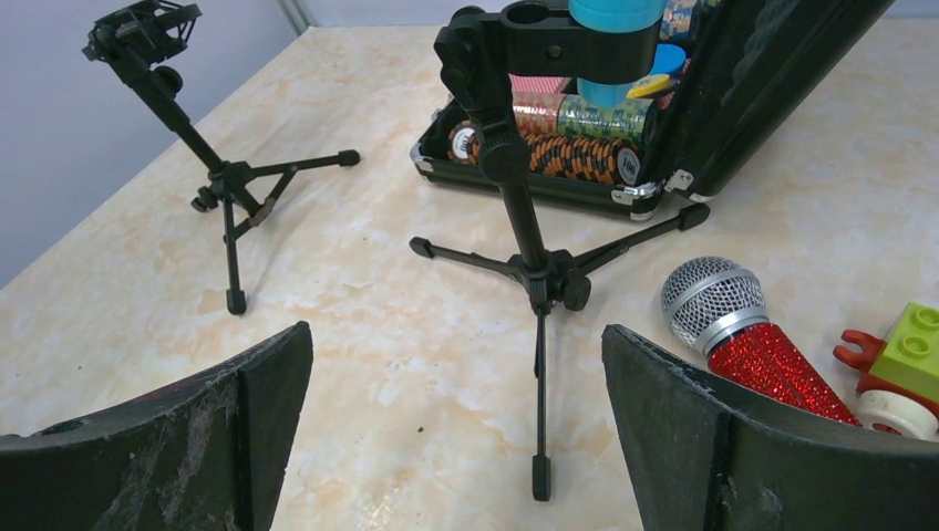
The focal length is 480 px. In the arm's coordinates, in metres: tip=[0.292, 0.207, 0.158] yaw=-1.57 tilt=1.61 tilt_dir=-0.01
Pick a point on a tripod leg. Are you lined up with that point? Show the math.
Tripod leg: at (236, 295)
Going straight down, the gripper lands at: (537, 478)
Offset right in the picture: about -0.237 m
Offset up in the picture: about 0.169 m
Picture right, in the arm's axes = (cos(yaw), sin(yaw)) = (cos(-1.57), sin(-1.57)) = (0.001, -1.000)
Picture up, in the arm's axes = (-sin(yaw), cos(yaw)) = (1.000, 0.001)
Move = offset right * picture right + offset up * picture up = -0.237 * (0.001, -1.000) + 0.169 * (1.000, 0.001) = (0.169, 0.237) m
New position = tip + move = (0.292, 0.207) + (0.169, 0.237) = (0.461, 0.444) m
Length of the move = sqrt(0.169^2 + 0.237^2) = 0.291 m
Lined up (within 0.02 m)? 0.291 >= 0.02, so no
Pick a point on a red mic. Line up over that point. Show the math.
Red mic: at (712, 293)
Going straight down, the gripper lands at: (537, 478)
Offset right in the picture: about 0.103 m
Offset up in the picture: about 0.066 m
Picture right, in the arm's axes = (cos(yaw), sin(yaw)) = (cos(-1.57), sin(-1.57)) = (0.001, -1.000)
Picture up, in the arm's axes = (-sin(yaw), cos(yaw)) = (1.000, 0.001)
Move = offset right * picture right + offset up * picture up = 0.103 * (0.001, -1.000) + 0.066 * (1.000, 0.001) = (0.066, -0.103) m
New position = tip + move = (0.292, 0.207) + (0.066, -0.103) = (0.358, 0.104) m
Length of the move = sqrt(0.066^2 + (-0.103)^2) = 0.122 m
Lined up before the move (within 0.02 m)? 0.122 >= 0.02, so no
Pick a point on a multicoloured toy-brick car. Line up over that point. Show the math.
Multicoloured toy-brick car: at (895, 360)
Going straight down, the gripper lands at: (537, 478)
Offset right in the picture: about 0.161 m
Offset up in the picture: about 0.020 m
Picture right, in the arm's axes = (cos(yaw), sin(yaw)) = (cos(-1.57), sin(-1.57)) = (0.001, -1.000)
Picture up, in the arm's axes = (-sin(yaw), cos(yaw)) = (1.000, 0.001)
Move = offset right * picture right + offset up * picture up = 0.161 * (0.001, -1.000) + 0.020 * (1.000, 0.001) = (0.020, -0.161) m
New position = tip + move = (0.292, 0.207) + (0.020, -0.161) = (0.312, 0.046) m
Length of the move = sqrt(0.020^2 + (-0.161)^2) = 0.162 m
Lined up before the move (within 0.02 m)? 0.162 >= 0.02, so no
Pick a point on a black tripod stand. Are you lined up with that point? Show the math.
Black tripod stand: at (132, 43)
Going straight down, the gripper lands at: (537, 478)
Offset right in the picture: about -0.238 m
Offset up in the picture: about 0.270 m
Picture right, in the arm's axes = (cos(yaw), sin(yaw)) = (cos(-1.57), sin(-1.57)) = (0.001, -1.000)
Picture up, in the arm's axes = (-sin(yaw), cos(yaw)) = (1.000, 0.001)
Move = offset right * picture right + offset up * picture up = -0.238 * (0.001, -1.000) + 0.270 * (1.000, 0.001) = (0.270, 0.238) m
New position = tip + move = (0.292, 0.207) + (0.270, 0.238) = (0.562, 0.445) m
Length of the move = sqrt(0.270^2 + 0.238^2) = 0.360 m
Lined up (within 0.02 m)? 0.360 >= 0.02, so no
